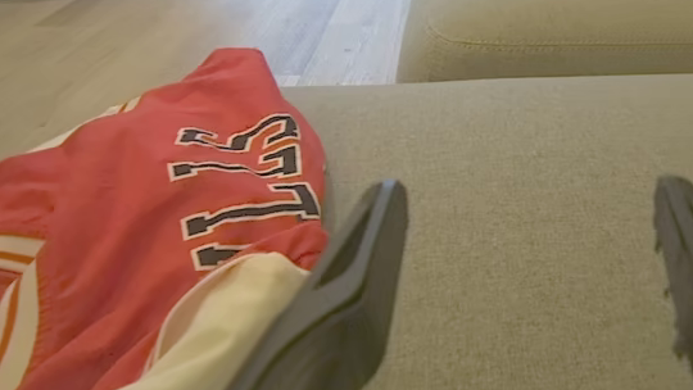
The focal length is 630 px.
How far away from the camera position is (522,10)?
0.658 m

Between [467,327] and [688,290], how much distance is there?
0.626 ft

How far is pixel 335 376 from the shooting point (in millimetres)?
79

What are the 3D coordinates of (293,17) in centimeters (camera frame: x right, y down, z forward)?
(-13.8, -48.0, 176.0)

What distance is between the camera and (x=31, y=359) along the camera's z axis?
10.53 inches

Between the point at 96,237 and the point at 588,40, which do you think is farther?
the point at 588,40

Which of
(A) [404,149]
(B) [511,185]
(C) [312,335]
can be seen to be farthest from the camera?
(A) [404,149]

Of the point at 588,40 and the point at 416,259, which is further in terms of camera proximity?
the point at 588,40

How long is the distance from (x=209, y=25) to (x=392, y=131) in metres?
1.458

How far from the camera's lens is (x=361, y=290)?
0.083 meters

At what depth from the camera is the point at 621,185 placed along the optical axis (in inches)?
12.63

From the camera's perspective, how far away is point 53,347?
26.9 cm

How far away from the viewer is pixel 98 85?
4.894 ft

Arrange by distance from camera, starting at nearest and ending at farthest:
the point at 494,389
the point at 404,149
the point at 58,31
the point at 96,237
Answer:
the point at 494,389
the point at 96,237
the point at 404,149
the point at 58,31

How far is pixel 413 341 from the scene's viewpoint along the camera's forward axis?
26.3 cm

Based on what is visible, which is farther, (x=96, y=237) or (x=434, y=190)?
(x=434, y=190)

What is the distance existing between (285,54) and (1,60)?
2.081 ft

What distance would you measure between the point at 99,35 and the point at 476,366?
1.687m

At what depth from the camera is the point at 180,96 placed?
40.5 cm

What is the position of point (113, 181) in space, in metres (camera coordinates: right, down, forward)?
(-0.100, -0.007, 0.318)

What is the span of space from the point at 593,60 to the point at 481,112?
271 mm

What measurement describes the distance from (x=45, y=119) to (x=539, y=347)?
1315 mm

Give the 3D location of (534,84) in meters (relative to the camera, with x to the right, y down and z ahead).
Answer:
(0.139, -0.084, 0.455)
